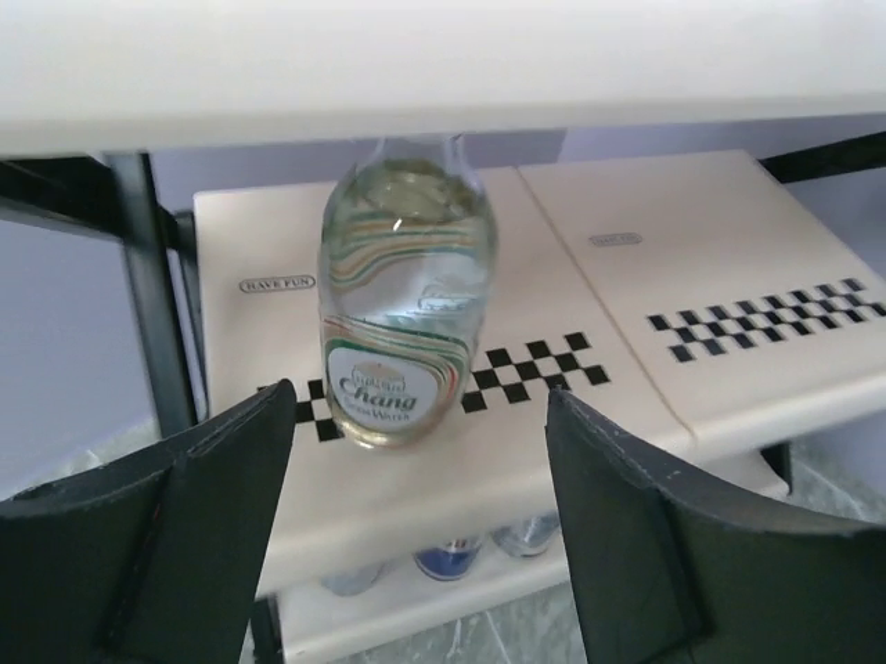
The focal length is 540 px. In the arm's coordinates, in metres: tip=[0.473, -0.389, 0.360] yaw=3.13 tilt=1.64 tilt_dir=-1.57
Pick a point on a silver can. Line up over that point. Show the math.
Silver can: at (337, 587)
Going straight down, the gripper lands at: (393, 560)
Offset right in the image ≈ -0.031 m
Offset up in the image ≈ 0.043 m, after correcting for the viewing angle (in raw pixels, the point is below the landing spot)
Image right, in the arm's axes = (cos(yaw), sin(yaw)) = (cos(3.13), sin(3.13)) = (-1.000, 0.012)
Image up, in the arm's axes = (-sin(yaw), cos(yaw)) = (-0.012, -1.000)
Move = offset right × image right + offset up × image up = -0.031 × (-1.000, 0.012) + 0.043 × (-0.012, -1.000) = (0.030, -0.043) m
Target = tip + move = (0.473, -0.389) + (0.030, -0.043) = (0.503, -0.432) m
Distance to move = √(0.030² + (-0.043)²) = 0.052 m
Lined up to begin with (within 0.02 m)? 0.052 ≥ 0.02, so no
